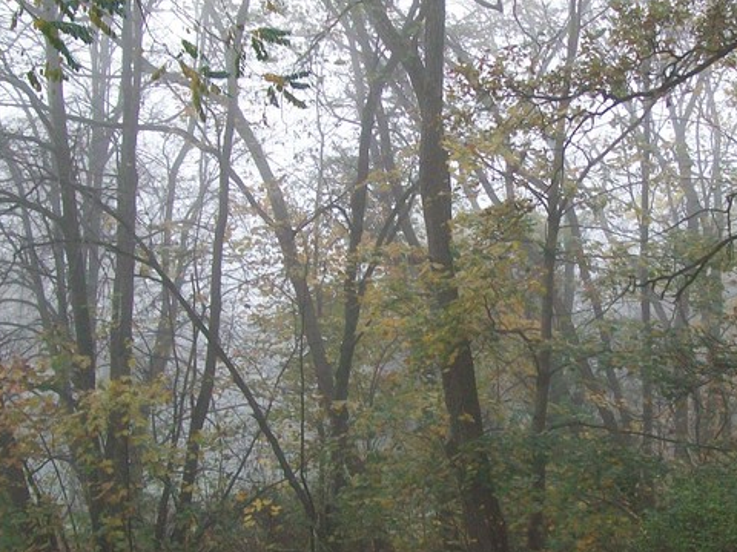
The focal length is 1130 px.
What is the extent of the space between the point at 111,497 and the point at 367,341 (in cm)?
465

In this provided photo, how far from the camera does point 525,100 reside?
40.2 ft

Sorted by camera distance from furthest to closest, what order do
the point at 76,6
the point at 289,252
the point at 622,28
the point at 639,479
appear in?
the point at 289,252
the point at 639,479
the point at 622,28
the point at 76,6

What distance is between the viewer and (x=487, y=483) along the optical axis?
48.9ft

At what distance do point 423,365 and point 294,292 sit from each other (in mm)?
4268

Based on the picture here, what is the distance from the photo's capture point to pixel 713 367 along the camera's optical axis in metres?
11.7

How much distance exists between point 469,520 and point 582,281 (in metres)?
6.83

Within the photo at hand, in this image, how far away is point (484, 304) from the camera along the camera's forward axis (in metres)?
14.5

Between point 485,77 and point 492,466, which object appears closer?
point 485,77

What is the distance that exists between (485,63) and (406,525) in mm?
6970

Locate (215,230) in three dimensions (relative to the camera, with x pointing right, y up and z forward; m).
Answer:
(-2.58, 0.78, 19.84)

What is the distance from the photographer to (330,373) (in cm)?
1981

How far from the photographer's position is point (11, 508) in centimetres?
1888

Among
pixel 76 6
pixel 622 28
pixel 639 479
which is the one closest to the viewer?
pixel 76 6

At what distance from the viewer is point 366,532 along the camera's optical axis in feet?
53.0

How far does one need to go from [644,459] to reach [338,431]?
5171mm

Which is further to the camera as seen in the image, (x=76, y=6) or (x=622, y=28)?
(x=622, y=28)

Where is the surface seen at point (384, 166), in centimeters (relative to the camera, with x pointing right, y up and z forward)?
(32, 203, 2103)

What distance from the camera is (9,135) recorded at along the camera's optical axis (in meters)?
17.8

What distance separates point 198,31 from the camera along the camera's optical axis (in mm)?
7072

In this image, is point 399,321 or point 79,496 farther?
point 79,496

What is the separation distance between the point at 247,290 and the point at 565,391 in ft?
19.4

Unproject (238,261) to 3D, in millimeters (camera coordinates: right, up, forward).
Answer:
(-2253, 256, 20412)
